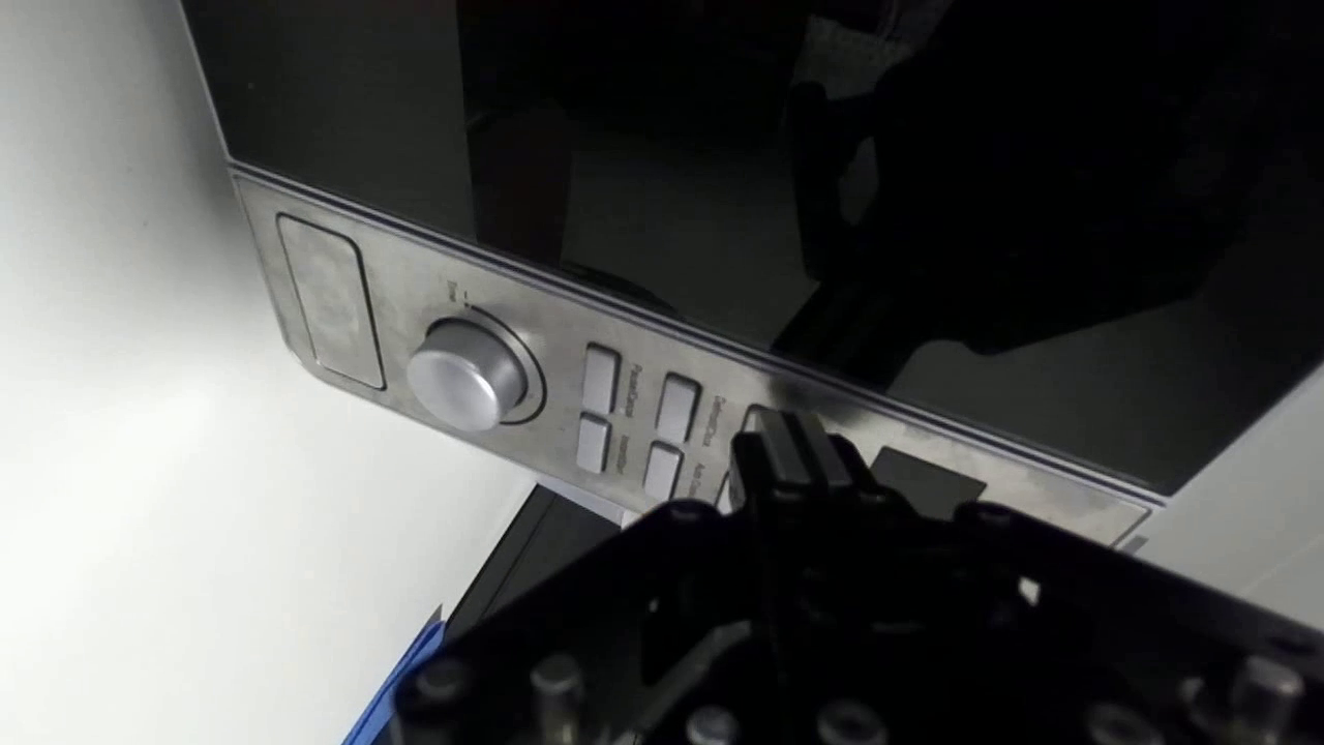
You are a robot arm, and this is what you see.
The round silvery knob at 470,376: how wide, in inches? Around 1.1 inches.
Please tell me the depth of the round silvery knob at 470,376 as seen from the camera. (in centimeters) Around 19.8 centimeters.
